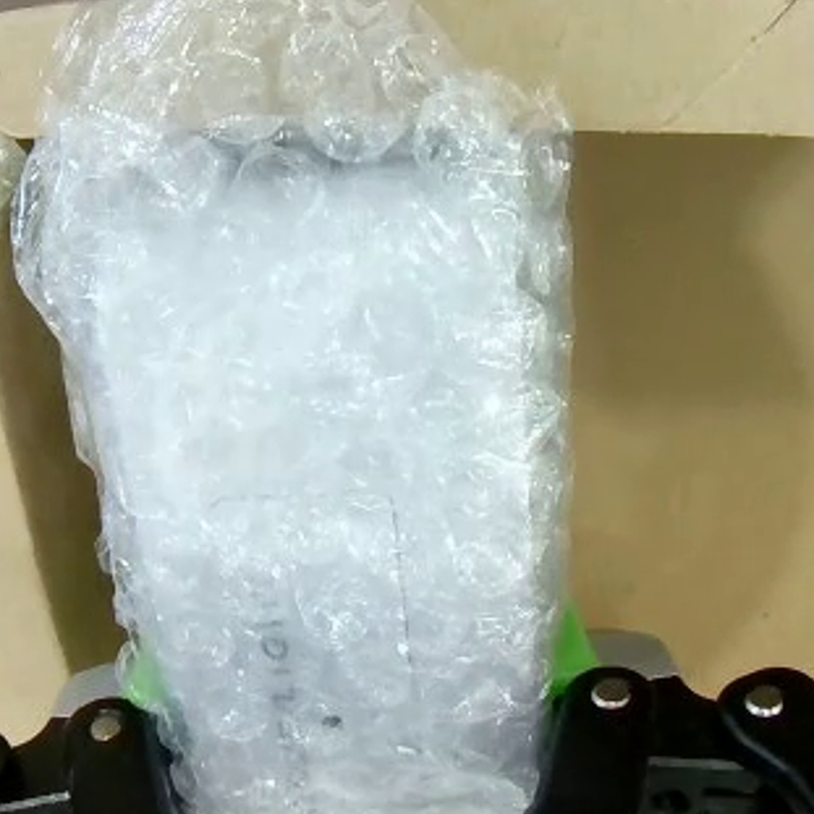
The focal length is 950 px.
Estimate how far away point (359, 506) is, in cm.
9.3
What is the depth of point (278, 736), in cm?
10.1
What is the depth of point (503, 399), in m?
0.091
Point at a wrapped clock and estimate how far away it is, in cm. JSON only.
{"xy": [310, 438], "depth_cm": 9.1}
